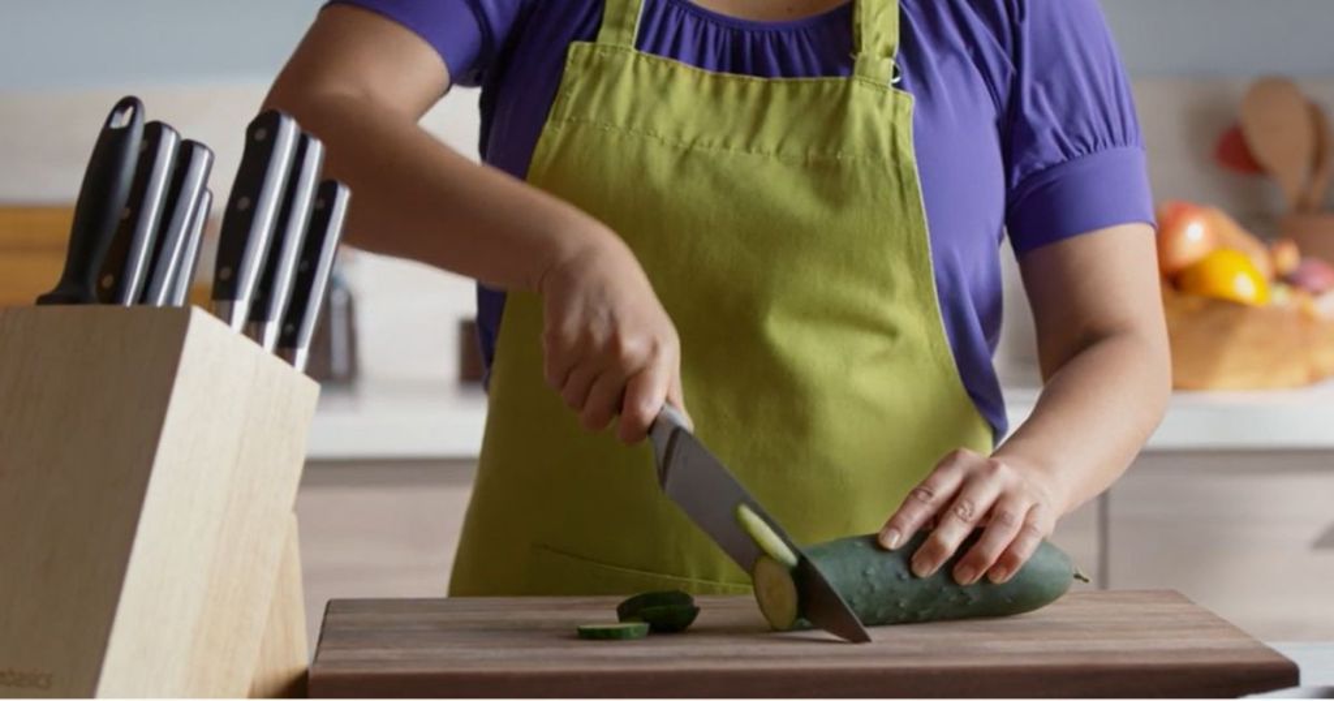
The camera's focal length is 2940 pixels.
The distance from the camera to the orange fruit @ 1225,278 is 2.87 m.
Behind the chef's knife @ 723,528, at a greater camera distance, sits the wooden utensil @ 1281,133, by 1.56 m.
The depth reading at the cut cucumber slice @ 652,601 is 1.59 m.
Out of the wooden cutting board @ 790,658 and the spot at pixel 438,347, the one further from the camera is the spot at pixel 438,347.
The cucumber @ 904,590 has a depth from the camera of 1.60 m.
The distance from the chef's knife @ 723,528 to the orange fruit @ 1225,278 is 1.35 m.
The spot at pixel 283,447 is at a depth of 1.40 m.
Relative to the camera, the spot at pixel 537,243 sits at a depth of 1.60 m.
